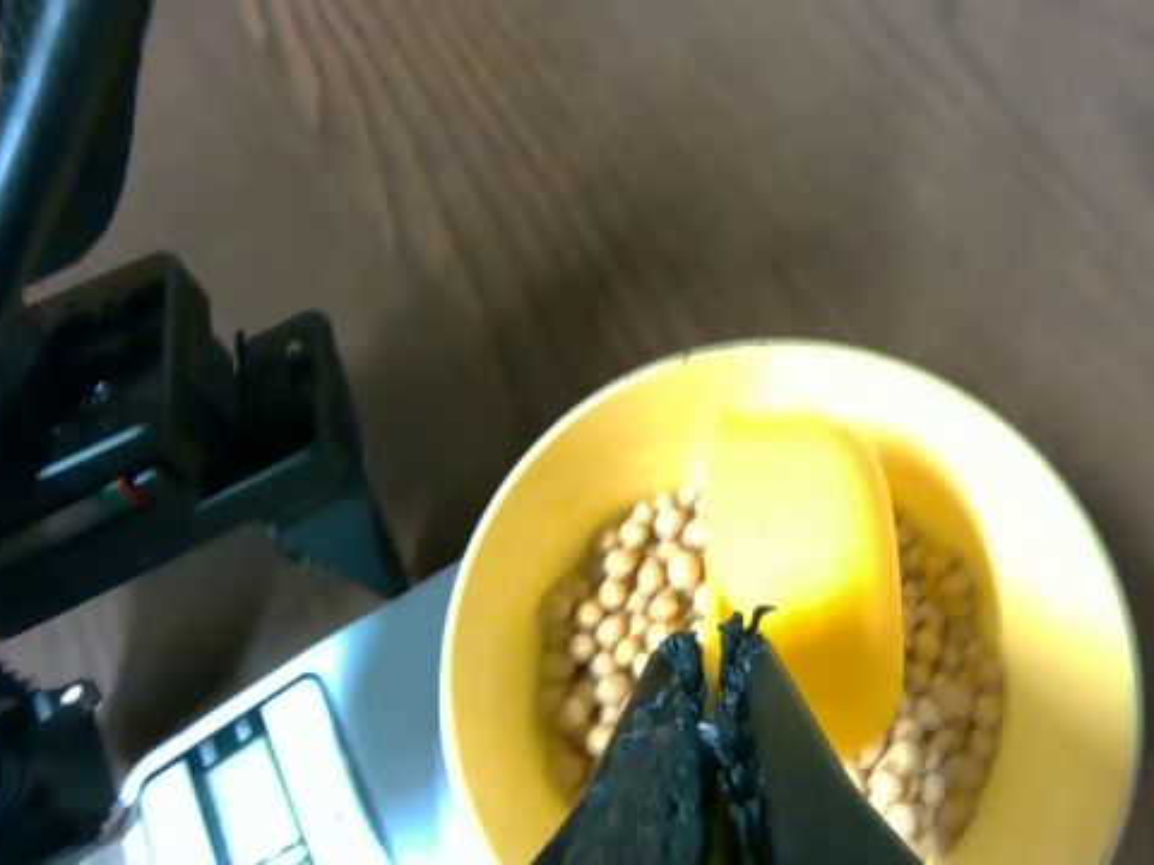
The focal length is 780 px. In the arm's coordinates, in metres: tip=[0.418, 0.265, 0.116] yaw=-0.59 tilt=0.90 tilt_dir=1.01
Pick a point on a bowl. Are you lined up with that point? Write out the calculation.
Bowl: pixel (979, 491)
Spot straight below the gripper: (706, 771)
Offset right in the picture ≈ 0.054 m
Offset up in the picture ≈ 0.045 m
Picture right, in the arm's axes = (cos(yaw), sin(yaw)) = (cos(-0.59), sin(-0.59)) = (0.831, -0.556)
Picture up, in the arm's axes = (-sin(yaw), cos(yaw)) = (0.556, 0.831)
Move = offset right * picture right + offset up * picture up = 0.054 * (0.831, -0.556) + 0.045 * (0.556, 0.831) = (0.070, 0.007) m
Target = tip + move = (0.418, 0.265) + (0.070, 0.007) = (0.488, 0.272) m
Length of the move = sqrt(0.070^2 + 0.007^2) = 0.070 m
Lined up (within 0.02 m)? 0.070 >= 0.02, so no
